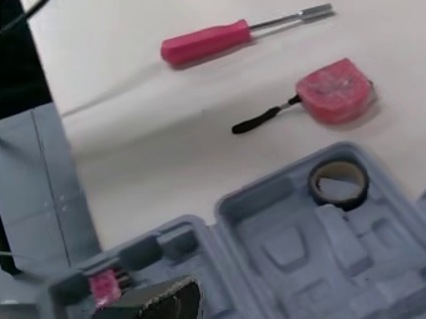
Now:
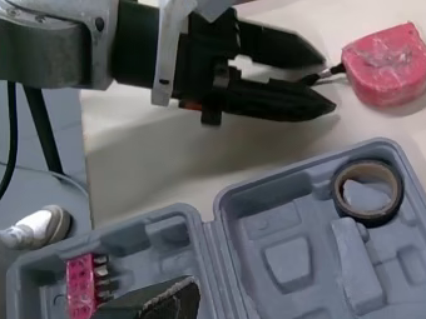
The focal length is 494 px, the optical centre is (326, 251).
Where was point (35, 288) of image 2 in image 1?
[62, 308]
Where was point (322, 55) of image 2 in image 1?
[279, 92]
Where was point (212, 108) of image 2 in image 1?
moved
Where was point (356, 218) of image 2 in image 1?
[335, 203]
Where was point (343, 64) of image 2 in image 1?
[299, 95]
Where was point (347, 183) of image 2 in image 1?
[321, 180]
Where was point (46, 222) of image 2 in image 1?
hidden
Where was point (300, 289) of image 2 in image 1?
[299, 268]
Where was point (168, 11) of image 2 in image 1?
moved
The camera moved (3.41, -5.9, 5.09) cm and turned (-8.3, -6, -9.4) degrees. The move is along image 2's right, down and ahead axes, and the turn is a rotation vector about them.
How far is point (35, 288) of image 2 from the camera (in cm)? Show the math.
In image 1: (62, 308)
Lens distortion: too large to triangulate
Estimated depth ≈ 29.4 cm
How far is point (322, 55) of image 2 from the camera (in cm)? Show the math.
In image 1: (279, 92)
Lens distortion: small
With the camera's turn undone = (279, 92) rotated by (8.3, 6, 9.4) degrees = (364, 8)
Parallax in y = 8 - 55 = -47 px
Pixels from centre = 8 - 251 = -243 px
Depth = (focal length · move down - pixels from centre · move ahead) / parallax = (494 · (-5.9) - (-243) · 5.09) / (-47) = (-2914.6 - (-1236.87)) / (-47) = -1677.73 / (-47) = 35.7 cm
